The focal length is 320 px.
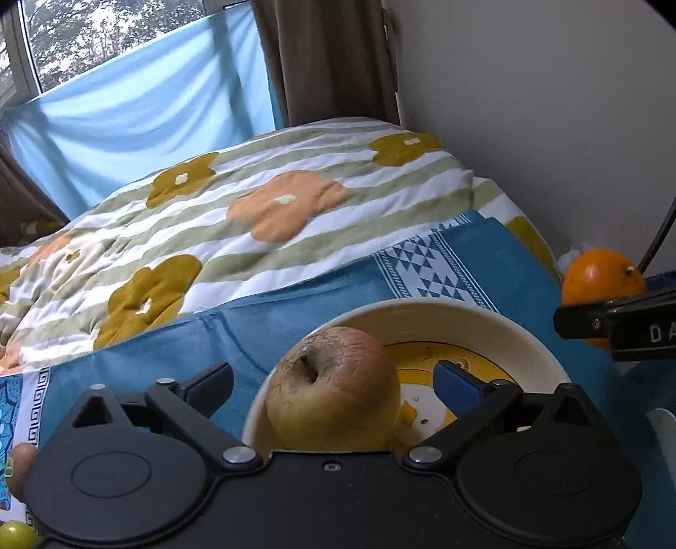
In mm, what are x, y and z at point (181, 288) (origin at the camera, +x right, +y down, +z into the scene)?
(-309, -10, 594)

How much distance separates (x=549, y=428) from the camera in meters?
0.062

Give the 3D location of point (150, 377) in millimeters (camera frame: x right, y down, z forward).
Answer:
(-159, 73, 235)

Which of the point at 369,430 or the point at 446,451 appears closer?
the point at 446,451

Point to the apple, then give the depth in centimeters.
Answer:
(334, 389), 13.5 centimeters

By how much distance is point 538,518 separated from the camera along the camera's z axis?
0.117ft

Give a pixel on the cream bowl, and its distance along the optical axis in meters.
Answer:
[486,325], 0.195 meters

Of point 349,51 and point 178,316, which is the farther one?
point 349,51

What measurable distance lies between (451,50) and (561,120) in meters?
0.449

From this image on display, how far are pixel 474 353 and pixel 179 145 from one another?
4.860 feet

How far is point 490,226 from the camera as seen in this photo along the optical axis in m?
0.292

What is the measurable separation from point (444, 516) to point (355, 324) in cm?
16.8

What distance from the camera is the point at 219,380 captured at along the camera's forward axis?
12.4 cm

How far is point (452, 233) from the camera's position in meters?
0.292

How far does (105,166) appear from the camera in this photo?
1114 mm

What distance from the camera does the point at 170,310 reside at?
555 millimetres

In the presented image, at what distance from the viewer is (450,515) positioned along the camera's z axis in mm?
44

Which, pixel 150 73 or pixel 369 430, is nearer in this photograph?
pixel 369 430

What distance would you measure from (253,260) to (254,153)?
0.510 meters
